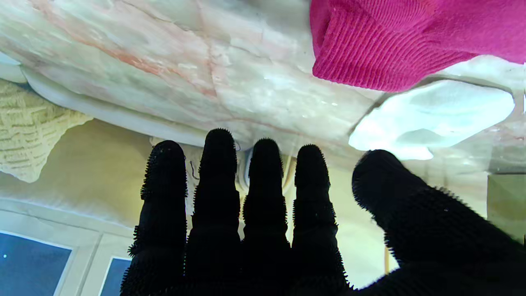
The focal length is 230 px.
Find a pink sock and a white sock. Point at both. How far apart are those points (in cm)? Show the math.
Pink sock: pixel (391, 45), depth ≈ 10.4 cm
White sock: pixel (432, 114), depth ≈ 18.3 cm
Gap in the image plane ≈ 8.3 cm
Depth gap = 18.3 − 10.4 = 7.9 cm
Straight-line distance = √(gap in the image plane² + depth gap²) = √(8.3² + 7.9²) = 11.5 cm
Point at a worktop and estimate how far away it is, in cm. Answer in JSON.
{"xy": [164, 61], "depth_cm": 23.2}
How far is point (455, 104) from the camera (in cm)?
16.0
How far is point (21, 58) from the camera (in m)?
0.38
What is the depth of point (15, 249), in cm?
40.8
